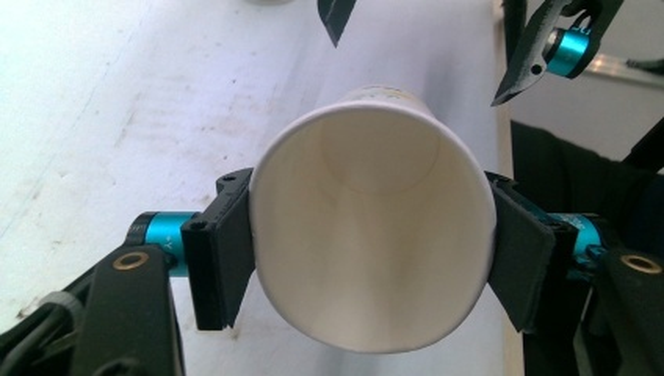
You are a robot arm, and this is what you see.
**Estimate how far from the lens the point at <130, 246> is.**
about 3 inches

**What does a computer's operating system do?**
It manages the computer's hardware and lets other programs run on it.

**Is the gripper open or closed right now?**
It is closed around a cup, with a pad against each side.

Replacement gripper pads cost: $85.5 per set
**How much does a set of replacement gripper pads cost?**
A set of replacement gripper pads costs $85.5.

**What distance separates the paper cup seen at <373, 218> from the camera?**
about 6 inches

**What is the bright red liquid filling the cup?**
There is no red liquid, as the cup looks empty.

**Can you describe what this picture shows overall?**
A white cup sits between two black gripper pads, with its open end facing the camera. Behind it is a pale, slightly stained surface with a light brown edge on the right. Parts of another black and teal mechanism show at the top.

